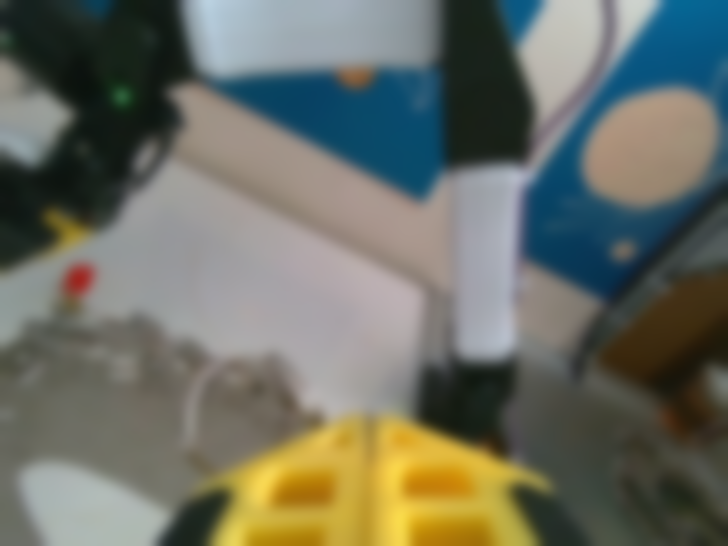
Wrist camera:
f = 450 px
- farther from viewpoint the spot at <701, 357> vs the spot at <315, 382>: The spot at <701, 357>.
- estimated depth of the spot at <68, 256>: 19 inches.
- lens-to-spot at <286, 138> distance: 28 inches.
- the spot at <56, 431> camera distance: 14 inches.
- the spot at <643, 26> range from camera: 22 inches.
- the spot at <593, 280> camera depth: 29 inches.
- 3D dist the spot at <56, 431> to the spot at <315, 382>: 10 inches.
